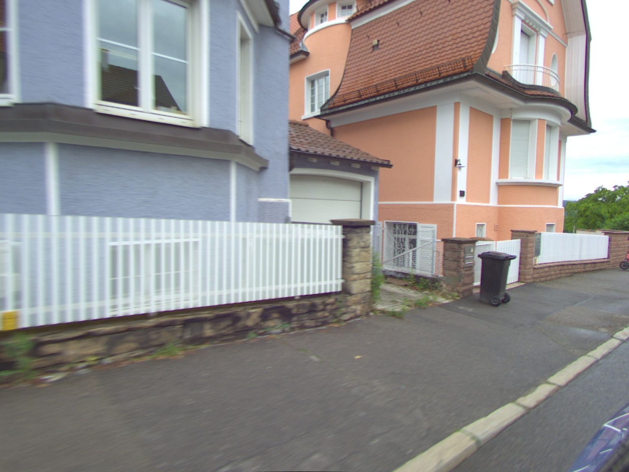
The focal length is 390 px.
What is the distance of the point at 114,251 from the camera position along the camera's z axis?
14.3 feet

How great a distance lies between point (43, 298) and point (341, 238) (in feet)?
11.6

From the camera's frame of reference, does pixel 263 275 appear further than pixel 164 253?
Yes

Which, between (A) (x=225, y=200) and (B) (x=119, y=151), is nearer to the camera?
(B) (x=119, y=151)

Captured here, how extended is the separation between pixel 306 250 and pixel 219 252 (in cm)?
125

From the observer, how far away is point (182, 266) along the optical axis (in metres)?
4.09

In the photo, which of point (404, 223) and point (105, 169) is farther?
point (404, 223)

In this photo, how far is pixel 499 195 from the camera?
1271cm

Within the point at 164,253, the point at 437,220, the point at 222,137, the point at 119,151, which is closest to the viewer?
the point at 164,253

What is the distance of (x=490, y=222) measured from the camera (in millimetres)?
12304

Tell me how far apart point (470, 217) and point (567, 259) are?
3359mm

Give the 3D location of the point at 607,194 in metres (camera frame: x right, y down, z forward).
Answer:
(45.92, -6.22, 62.47)

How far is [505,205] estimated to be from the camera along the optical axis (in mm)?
12644

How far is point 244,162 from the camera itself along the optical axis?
5.67 metres

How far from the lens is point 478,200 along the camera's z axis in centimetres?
1185

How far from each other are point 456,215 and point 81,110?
9.51 meters

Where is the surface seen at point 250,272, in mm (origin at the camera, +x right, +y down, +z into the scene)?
(-749, 407, 4508)

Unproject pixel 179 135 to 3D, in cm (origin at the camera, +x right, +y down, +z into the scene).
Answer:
(-164, -117, 466)

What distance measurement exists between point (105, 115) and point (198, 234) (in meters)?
1.63

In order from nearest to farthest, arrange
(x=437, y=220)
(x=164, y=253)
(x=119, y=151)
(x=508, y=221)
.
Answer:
(x=164, y=253), (x=119, y=151), (x=437, y=220), (x=508, y=221)

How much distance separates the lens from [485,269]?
7253mm

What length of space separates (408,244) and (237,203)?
8.39 m

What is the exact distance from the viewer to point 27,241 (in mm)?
3088
